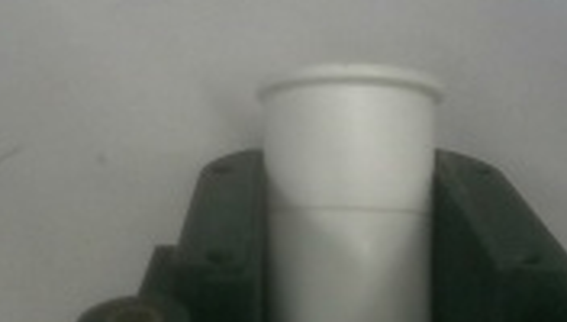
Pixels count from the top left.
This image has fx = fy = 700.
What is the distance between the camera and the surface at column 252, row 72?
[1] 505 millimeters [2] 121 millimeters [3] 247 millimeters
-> [2]
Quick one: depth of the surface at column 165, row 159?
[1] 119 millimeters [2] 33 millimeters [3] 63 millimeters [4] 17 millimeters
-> [1]
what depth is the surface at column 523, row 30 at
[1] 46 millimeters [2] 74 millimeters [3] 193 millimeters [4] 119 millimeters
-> [4]
